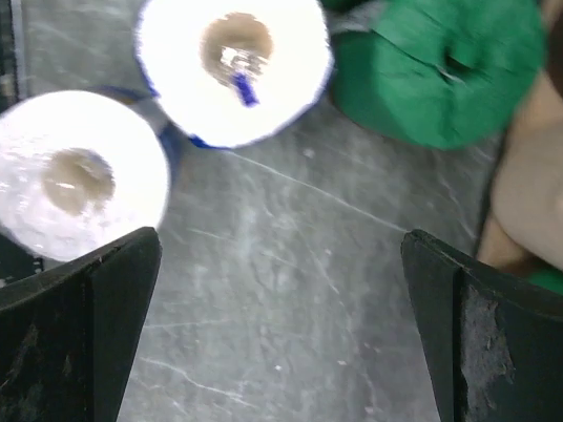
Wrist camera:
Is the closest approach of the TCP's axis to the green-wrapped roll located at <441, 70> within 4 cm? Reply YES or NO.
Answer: NO
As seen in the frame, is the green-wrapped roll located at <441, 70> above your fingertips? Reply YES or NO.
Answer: YES
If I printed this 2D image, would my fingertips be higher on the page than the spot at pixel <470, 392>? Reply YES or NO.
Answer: YES
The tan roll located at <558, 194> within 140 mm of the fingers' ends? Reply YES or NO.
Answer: NO
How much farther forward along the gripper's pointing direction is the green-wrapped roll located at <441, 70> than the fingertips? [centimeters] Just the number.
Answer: 12.9
